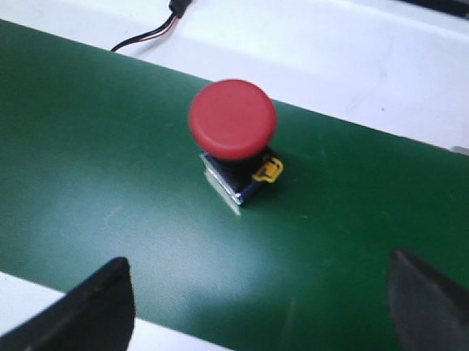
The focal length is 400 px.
(1) how far is the red button in front of gripper along the direction its pointing
Solution: ~0.061 m
(2) How far is the red button laterally from where the fingertips are?
Solution: 0.013 m left
(3) vertical distance from gripper axis to the red button (end-effector frame)?
Solution: 0.034 m up
